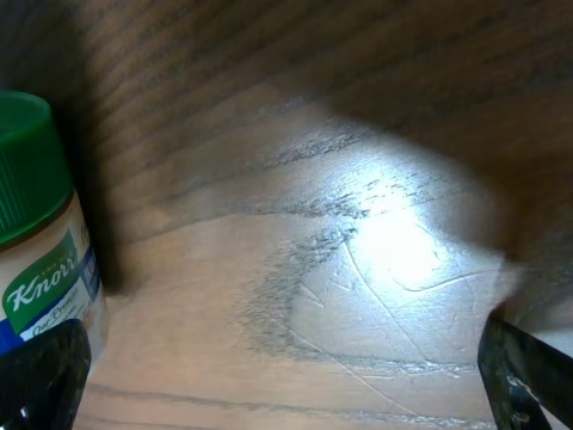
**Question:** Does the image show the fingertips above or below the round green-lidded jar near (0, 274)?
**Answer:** below

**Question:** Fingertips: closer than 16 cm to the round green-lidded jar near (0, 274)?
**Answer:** yep

